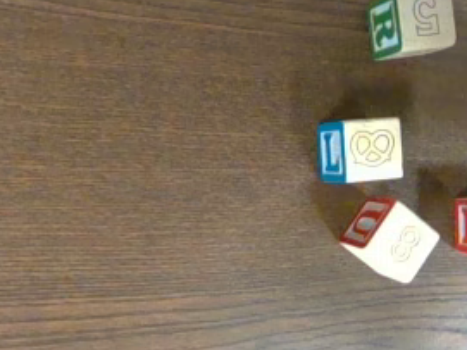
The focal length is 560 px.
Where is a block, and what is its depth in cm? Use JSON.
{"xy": [390, 237], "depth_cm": 27.4}
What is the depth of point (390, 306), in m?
0.307
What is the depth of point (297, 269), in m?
0.296
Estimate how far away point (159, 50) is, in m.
0.280
